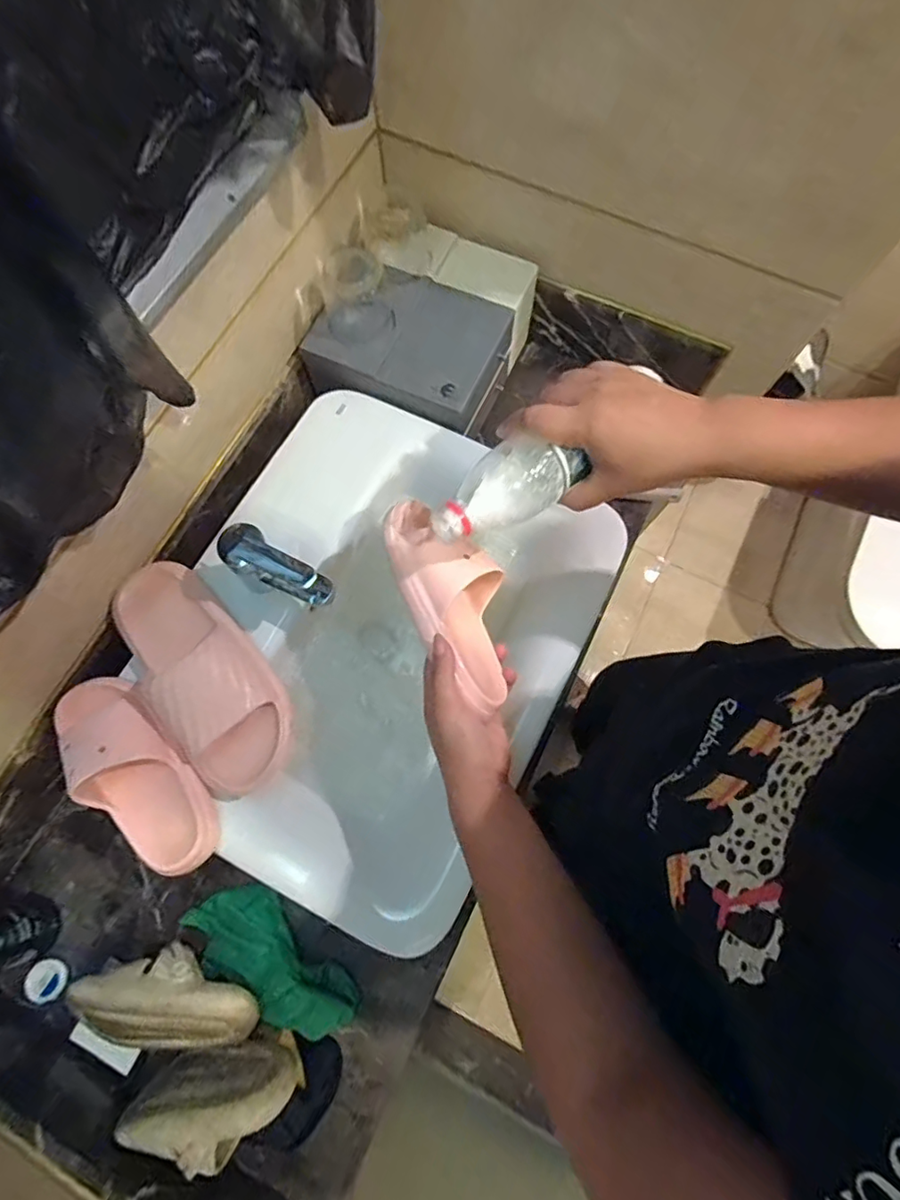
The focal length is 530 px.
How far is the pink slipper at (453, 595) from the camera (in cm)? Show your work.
Edge pixels: (407, 500), (498, 711)
Real size across the view ≈ 21.3 cm
Size in the image = √((498 − 407)² + (711 − 500)²) = 230 px
Depth = focal length × real size ÷ size in the image = 530 × 21.3 ÷ 230 = 49.1 cm
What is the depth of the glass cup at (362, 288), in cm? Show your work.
Edge pixels: (358, 245), (358, 344)
Real size across the view ≈ 12.5 cm
Size in the image = 344 − 245 = 99 px
Depth = focal length × real size ÷ size in the image = 530 × 12.5 ÷ 99 = 66.9 cm
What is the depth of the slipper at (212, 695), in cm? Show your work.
Edge pixels: (122, 586), (275, 774)
Real size across the view ≈ 25.0 cm
Size in the image = √((275 − 122)² + (774 − 586)²) = 242 px
Depth = focal length × real size ÷ size in the image = 530 × 25.0 ÷ 242 = 54.8 cm
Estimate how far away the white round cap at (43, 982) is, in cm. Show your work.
Edge pixels: (44, 958), (44, 1005)
Real size across the view ≈ 5.1 cm
Size in the image = 1005 − 958 = 47 px
Depth = focal length × real size ÷ size in the image = 530 × 5.1 ÷ 47 = 57.5 cm
